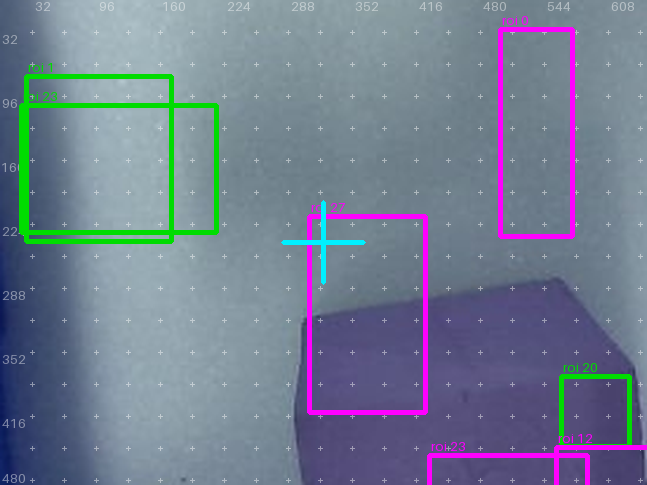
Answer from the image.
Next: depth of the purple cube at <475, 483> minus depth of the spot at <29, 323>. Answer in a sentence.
That's about -0.054m.
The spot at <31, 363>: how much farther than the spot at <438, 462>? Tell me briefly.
Something like 0.056m.
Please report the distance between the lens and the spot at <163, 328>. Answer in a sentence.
The depth is 0.241m.
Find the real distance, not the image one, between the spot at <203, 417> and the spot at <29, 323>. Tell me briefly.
Looks like 0.042m.
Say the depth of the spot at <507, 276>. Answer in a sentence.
That's 0.240m.
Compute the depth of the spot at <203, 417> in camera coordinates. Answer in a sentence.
It's 0.246m away.
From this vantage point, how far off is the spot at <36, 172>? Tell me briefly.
0.234m from the camera.
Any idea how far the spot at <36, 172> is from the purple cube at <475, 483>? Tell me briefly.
Approximately 0.113m.
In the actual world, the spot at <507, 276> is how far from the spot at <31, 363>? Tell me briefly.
0.104m
